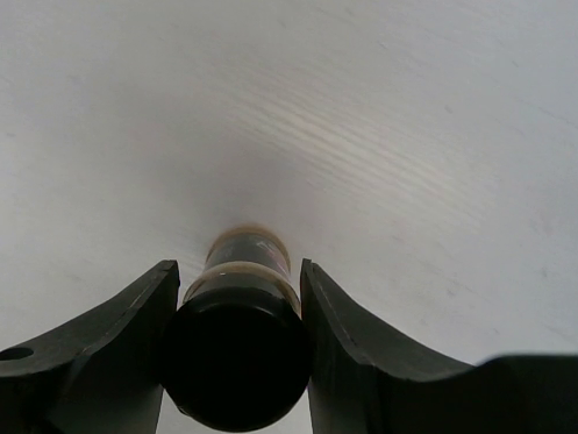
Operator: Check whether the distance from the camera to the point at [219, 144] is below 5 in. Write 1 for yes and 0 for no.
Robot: 0
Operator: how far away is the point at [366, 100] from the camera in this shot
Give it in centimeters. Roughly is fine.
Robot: The camera is 23 cm from the point at [366, 100].
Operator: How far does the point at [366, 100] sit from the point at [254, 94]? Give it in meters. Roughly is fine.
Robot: 0.06 m
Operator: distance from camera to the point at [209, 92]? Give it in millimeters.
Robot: That's 224 mm.
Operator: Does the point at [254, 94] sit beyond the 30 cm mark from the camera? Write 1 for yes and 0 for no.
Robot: 0
